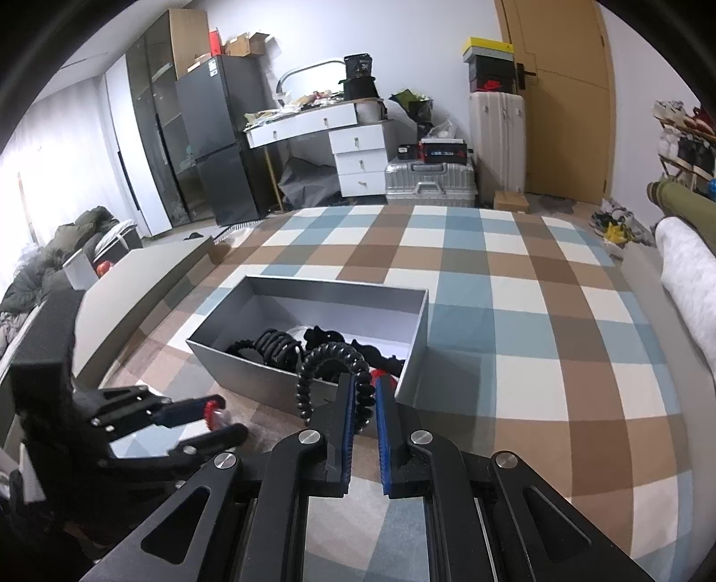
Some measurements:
What depth would a depth sensor at the camera report for the surface at [274, 97]? A rough figure will do. Write numbers in words.
=> one hundred forty-nine centimetres
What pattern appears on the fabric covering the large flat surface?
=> The fabric has a checked pattern of blue, brown and white.
How far from the camera would you say the surface at [198, 433] is? A rough figure will do. Write numbers in words.
=> twenty centimetres
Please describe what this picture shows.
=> Black robotic grippers hold a dark coiled band near an open grey box of dark items on a covered surface, with furniture, suitcases and a door in the room behind.
How much farther away does the checked cloth at pixel [515, 340] sit than the box at pixel [251, 372]? A rough figure will do. Write numbers in words.
=> five centimetres
From the camera's point of view, is the surface at [344, 102] or the surface at [270, 438] farther away?
=> the surface at [344, 102]
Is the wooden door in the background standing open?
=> No, it is closed.
